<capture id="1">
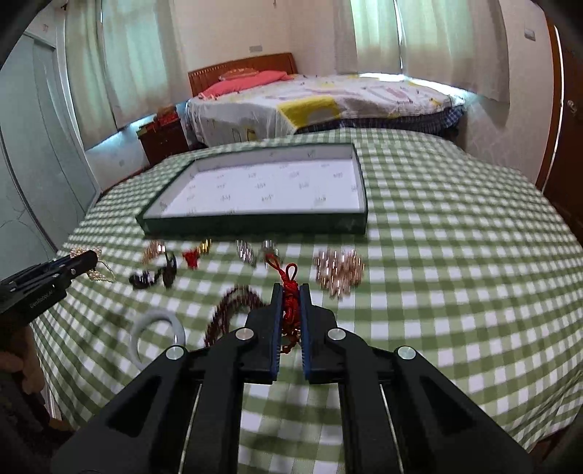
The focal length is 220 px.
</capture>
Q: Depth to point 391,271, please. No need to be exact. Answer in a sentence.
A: It's 8 in away.
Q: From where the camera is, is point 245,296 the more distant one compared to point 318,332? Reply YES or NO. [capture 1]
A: YES
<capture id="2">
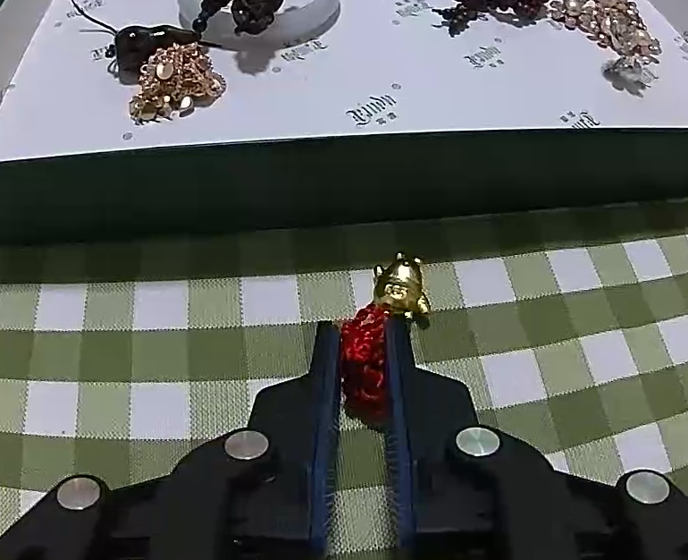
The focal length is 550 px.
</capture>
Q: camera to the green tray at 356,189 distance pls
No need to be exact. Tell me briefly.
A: Around 5 in.
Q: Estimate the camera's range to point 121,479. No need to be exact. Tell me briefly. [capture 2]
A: Estimated at 4 in.
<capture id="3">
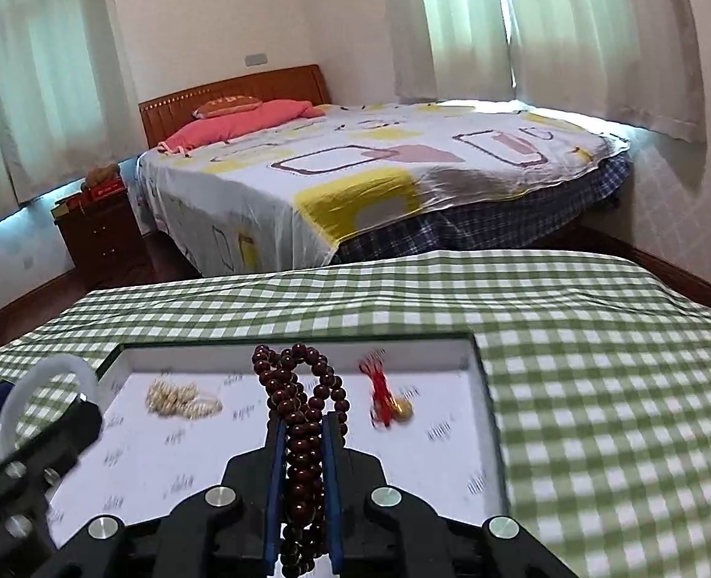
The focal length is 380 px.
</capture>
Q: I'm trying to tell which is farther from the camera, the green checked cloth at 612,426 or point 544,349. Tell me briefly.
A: Farther: point 544,349
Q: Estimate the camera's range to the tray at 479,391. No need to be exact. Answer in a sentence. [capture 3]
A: Its depth is about 10 in.
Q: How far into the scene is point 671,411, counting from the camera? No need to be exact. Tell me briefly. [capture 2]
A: Somewhere near 5 in.
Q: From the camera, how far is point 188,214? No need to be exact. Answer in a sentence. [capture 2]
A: The camera is 5 in from point 188,214.
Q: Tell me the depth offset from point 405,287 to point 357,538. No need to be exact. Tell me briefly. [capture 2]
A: -1 in.
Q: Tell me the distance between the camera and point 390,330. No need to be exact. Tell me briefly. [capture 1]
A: Somewhere near 6 in.
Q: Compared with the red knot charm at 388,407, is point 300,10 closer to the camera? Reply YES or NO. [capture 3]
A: NO
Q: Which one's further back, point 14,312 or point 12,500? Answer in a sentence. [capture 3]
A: I'd go with point 14,312.
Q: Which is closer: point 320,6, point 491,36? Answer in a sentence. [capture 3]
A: I'd say point 491,36.
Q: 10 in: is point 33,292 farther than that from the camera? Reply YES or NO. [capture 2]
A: NO
